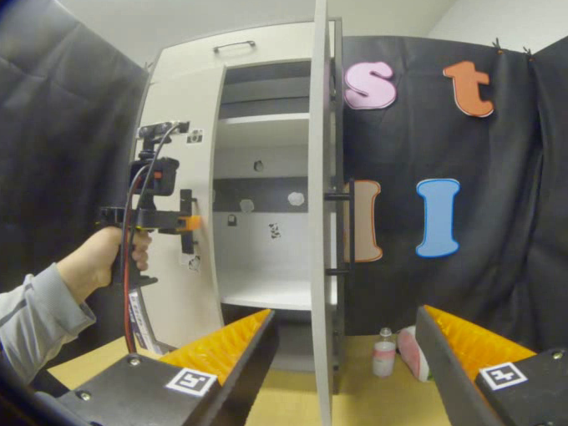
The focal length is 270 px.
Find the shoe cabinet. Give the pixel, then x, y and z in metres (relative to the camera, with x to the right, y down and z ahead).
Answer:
[262, 229], at (-0.072, 0.061, 0.887)

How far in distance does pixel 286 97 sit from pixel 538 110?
0.977m

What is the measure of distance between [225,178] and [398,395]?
939mm

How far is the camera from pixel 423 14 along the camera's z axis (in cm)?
155.4

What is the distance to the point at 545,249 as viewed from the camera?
610 millimetres

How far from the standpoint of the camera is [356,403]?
0.525 meters

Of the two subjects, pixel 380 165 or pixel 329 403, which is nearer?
pixel 329 403

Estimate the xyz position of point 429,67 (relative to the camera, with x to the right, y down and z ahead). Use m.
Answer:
(0.527, -0.642, 0.772)

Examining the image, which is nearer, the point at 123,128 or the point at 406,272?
the point at 406,272

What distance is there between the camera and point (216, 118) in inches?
22.68

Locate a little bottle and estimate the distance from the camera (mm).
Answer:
(383,354), 620 mm

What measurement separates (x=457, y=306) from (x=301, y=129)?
0.936 m

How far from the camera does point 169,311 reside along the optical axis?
638mm

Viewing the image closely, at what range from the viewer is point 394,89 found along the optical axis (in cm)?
82.6

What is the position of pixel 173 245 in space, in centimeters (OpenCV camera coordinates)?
(-27.4, 8.9, 61.4)

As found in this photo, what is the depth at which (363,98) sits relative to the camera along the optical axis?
85.8 cm

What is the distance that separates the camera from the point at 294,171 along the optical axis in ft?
2.796

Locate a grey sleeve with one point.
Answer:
(28, 316)

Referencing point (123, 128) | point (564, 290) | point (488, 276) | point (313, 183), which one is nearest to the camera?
point (313, 183)

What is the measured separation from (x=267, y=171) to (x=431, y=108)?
0.638 m
